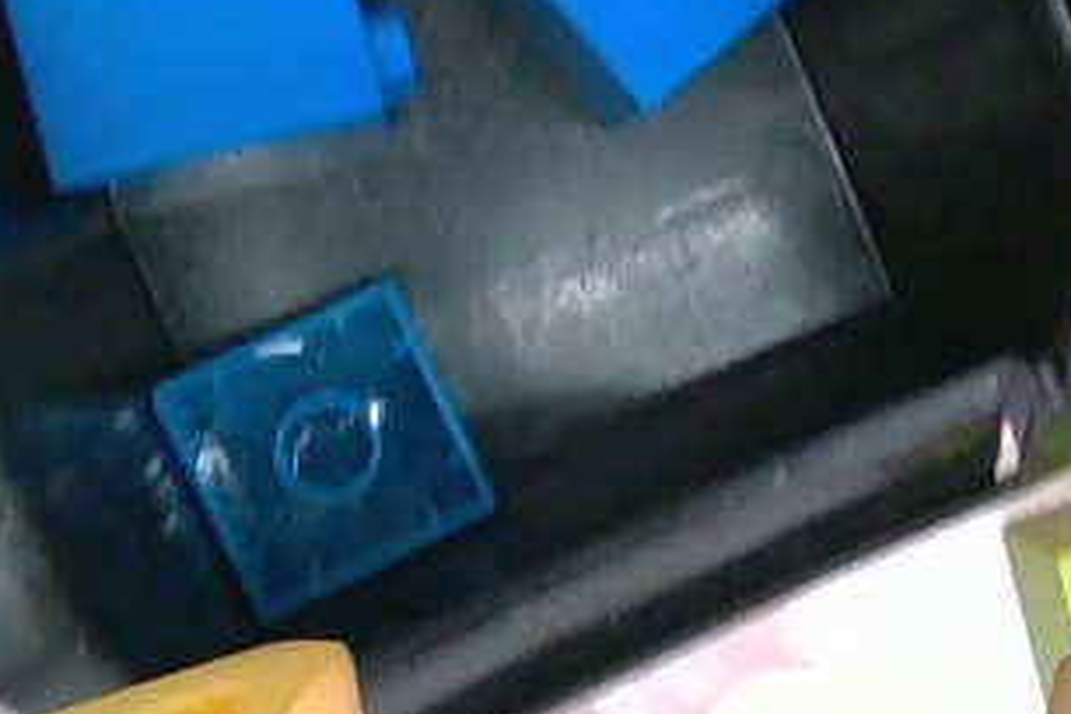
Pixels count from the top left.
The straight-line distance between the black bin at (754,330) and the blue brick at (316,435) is 6.6 centimetres.
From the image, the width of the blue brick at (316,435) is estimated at 3.2 centimetres.
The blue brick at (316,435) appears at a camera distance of 17.2 centimetres.
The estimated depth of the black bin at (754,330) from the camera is 20.4 centimetres.
